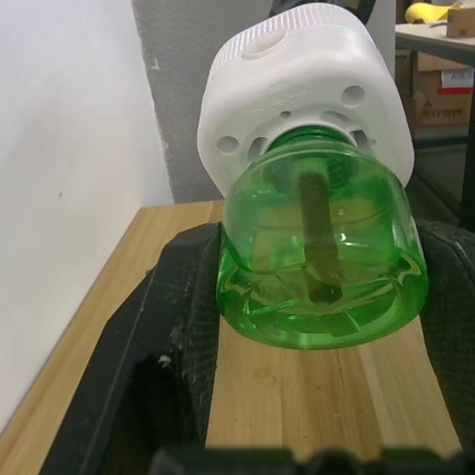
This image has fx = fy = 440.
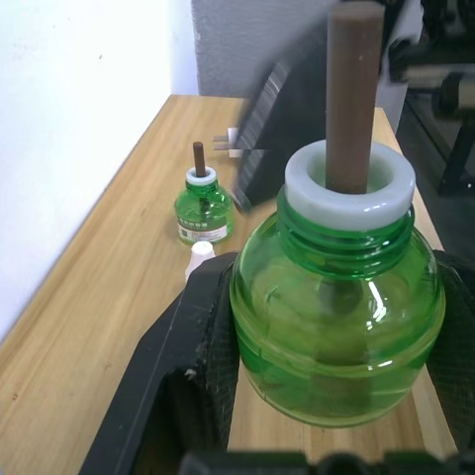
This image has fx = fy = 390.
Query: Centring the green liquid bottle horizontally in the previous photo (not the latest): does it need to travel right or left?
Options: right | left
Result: left
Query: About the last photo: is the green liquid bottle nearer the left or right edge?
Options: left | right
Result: right
